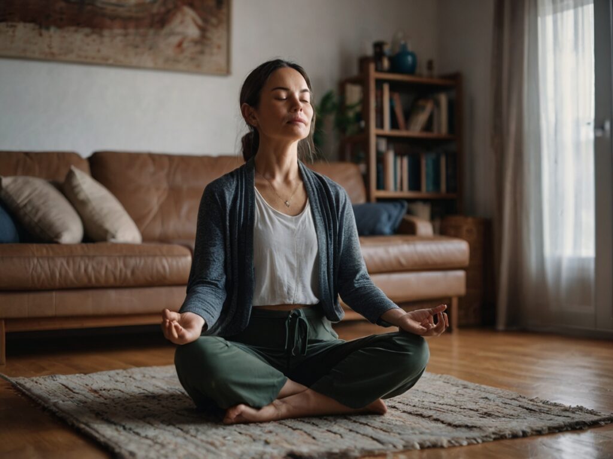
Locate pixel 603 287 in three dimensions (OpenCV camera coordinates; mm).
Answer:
(1460, 287, 3623)

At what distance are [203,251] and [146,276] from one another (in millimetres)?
1223

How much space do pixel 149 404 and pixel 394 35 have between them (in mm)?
3342

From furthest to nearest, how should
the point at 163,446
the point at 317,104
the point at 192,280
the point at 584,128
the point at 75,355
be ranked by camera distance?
the point at 317,104 > the point at 584,128 > the point at 75,355 > the point at 192,280 > the point at 163,446

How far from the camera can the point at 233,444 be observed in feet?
4.98

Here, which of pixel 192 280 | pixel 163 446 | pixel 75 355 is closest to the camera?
pixel 163 446

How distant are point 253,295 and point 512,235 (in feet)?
8.37

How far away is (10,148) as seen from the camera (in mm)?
3877

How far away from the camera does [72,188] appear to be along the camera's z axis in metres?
3.29

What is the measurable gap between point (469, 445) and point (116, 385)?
1.15 m

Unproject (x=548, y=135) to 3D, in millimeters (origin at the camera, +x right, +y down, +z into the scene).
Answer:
(1274, -497, 3883)

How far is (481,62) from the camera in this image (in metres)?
4.63

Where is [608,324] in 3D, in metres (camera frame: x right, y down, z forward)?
(1.47, 0.46, 3.59)

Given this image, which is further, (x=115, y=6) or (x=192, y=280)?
(x=115, y=6)

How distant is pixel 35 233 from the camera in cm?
308

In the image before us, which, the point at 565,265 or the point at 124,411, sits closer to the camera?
the point at 124,411

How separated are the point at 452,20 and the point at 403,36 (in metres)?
0.41

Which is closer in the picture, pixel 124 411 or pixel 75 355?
pixel 124 411

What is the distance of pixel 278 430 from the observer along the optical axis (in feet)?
5.40

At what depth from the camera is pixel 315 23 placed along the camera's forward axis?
4.70 m

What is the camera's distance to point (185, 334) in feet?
5.23

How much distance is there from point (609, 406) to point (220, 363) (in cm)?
109

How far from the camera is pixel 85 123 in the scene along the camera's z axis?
4.05 m
